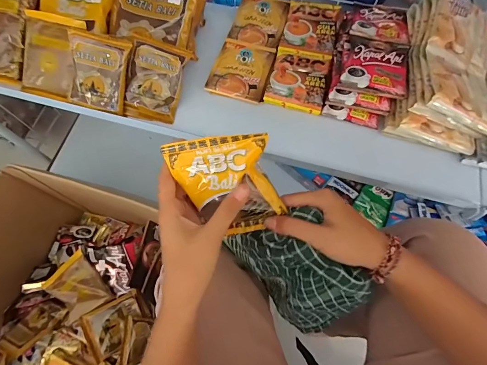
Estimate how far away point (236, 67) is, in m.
0.50
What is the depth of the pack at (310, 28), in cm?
52.5
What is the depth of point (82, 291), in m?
0.61
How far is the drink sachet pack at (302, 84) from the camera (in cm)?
49.0
